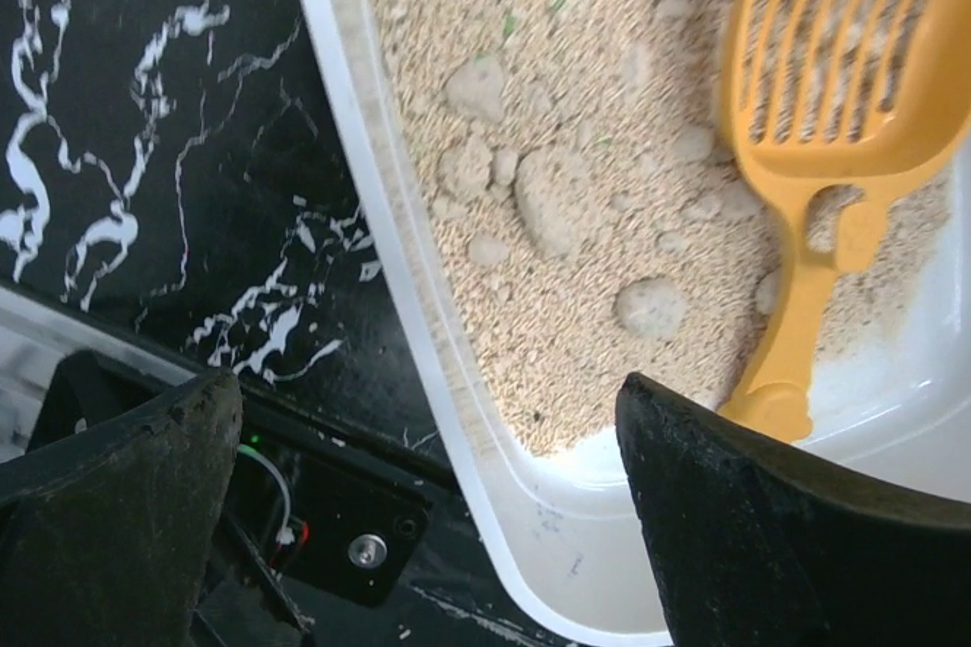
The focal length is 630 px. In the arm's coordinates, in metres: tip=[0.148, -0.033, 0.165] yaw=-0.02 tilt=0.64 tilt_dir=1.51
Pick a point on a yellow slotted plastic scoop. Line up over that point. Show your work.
Yellow slotted plastic scoop: pixel (866, 43)
Spot straight below the gripper: (422, 316)
Offset right in the picture ≈ 0.178 m
Offset up in the picture ≈ 0.100 m
Picture right, in the arm's axes = (cos(yaw), sin(yaw)) = (cos(-0.02), sin(-0.02)) = (1.000, -0.020)
Picture up, in the arm's axes = (-sin(yaw), cos(yaw)) = (0.020, 1.000)
Move = offset right × picture right + offset up × picture up = 0.178 × (1.000, -0.020) + 0.100 × (0.020, 1.000) = (0.180, 0.096) m
New position = tip + move = (0.148, -0.033) + (0.180, 0.096) = (0.328, 0.063) m
Length of the move = √(0.180² + 0.096²) = 0.204 m
Already lined up (within 0.02 m)? 0.204 ≥ 0.02, so no
